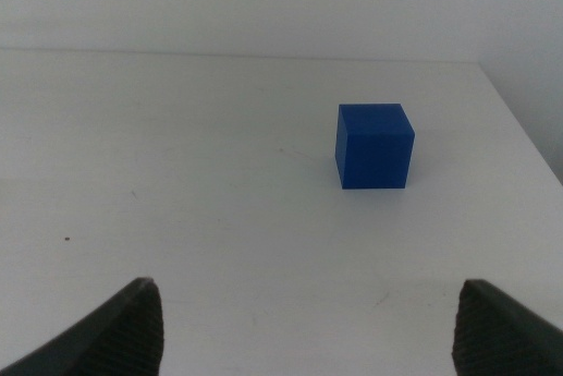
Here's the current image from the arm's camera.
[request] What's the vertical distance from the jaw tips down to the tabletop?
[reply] 13.9cm
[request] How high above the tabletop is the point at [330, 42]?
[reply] 2.3cm
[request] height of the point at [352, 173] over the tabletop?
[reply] 1.5cm
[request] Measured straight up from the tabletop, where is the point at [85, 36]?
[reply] 1.8cm
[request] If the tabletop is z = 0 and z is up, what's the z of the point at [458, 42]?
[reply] 2.7cm
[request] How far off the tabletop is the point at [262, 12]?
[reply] 5.6cm
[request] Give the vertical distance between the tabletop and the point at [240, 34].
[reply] 2.8cm
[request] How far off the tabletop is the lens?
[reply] 23.4cm
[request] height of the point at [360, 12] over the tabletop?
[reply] 5.9cm
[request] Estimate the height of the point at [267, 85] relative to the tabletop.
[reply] 0.0cm
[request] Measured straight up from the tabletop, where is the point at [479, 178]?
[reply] 0.0cm
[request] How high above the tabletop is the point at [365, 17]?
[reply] 5.3cm
